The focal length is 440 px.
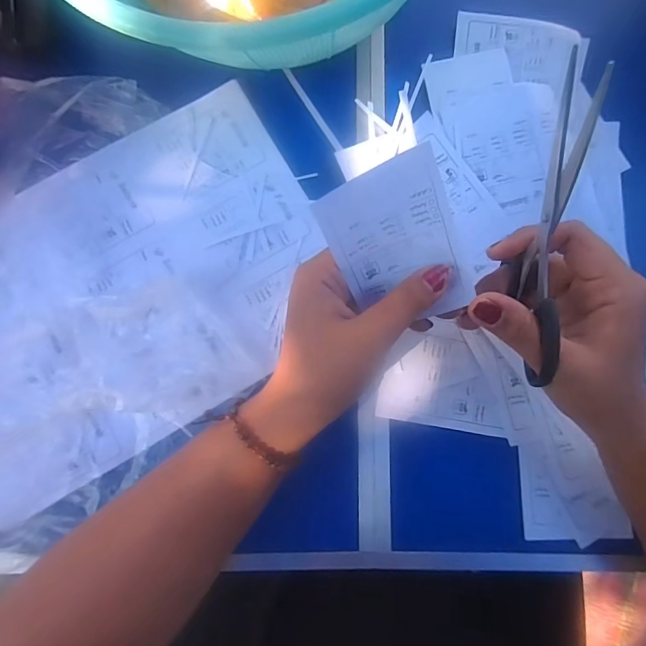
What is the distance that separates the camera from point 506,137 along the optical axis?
12.65 inches

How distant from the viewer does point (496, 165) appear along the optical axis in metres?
0.32

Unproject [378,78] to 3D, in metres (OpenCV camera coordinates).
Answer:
(0.045, -0.192, 0.338)

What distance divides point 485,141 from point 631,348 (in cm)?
18.6

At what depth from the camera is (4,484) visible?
294 mm

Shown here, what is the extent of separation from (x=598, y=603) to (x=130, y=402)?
108.3 cm

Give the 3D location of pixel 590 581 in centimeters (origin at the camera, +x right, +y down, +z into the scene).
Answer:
(58.0, 55.5, 92.2)

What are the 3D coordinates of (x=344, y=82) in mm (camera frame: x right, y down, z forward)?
(19, -189, 339)

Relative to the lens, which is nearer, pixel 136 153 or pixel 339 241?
pixel 339 241

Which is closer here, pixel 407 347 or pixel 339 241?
pixel 339 241

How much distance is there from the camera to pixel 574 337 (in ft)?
0.75

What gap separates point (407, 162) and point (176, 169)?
0.20 meters

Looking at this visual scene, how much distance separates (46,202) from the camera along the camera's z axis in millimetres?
333

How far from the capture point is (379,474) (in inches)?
12.01

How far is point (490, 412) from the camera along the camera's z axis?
307 millimetres

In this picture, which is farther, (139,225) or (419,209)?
(139,225)

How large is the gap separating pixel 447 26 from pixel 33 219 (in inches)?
13.64

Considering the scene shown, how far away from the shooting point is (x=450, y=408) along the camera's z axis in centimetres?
30.9

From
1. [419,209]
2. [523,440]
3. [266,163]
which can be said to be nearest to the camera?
[419,209]

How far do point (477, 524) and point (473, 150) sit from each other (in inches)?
10.72

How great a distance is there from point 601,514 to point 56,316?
0.41m

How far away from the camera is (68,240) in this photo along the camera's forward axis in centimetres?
33.5

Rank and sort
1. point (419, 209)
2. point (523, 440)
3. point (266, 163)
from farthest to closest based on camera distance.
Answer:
point (266, 163) → point (523, 440) → point (419, 209)
